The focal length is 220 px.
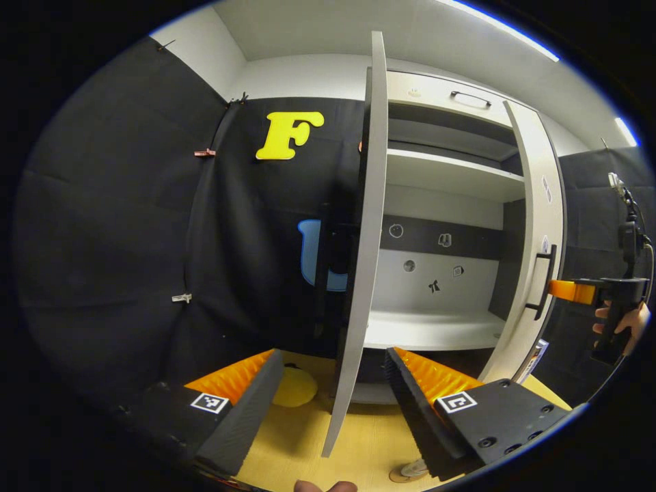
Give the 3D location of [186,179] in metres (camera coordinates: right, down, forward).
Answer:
(-0.618, -0.332, 0.771)

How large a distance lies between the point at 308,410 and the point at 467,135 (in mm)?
1096

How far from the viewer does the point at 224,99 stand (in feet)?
2.767

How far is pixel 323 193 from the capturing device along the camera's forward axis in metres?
0.920

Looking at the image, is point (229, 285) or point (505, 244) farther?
point (229, 285)

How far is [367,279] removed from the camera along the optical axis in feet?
0.533

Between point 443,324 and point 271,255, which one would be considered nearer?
point 443,324

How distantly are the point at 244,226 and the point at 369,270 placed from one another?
87.1 cm

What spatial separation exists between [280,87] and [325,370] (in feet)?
5.591

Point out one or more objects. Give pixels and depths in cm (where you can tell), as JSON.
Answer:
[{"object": "table", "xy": [369, 444]}, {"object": "brown coaster", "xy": [395, 476]}, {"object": "white cabinet", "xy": [444, 178], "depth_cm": 51.3}]

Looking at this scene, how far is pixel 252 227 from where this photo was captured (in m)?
0.927

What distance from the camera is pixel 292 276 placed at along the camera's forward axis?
94.1cm

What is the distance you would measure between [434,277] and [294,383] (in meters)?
0.622

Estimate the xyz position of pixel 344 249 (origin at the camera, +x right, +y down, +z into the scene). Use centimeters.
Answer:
(6.8, 1.8, 92.8)

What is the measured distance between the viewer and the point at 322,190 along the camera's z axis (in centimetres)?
92.0

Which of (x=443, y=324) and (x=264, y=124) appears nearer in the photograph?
(x=443, y=324)

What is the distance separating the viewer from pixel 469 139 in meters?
0.491

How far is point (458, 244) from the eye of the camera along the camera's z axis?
651 millimetres
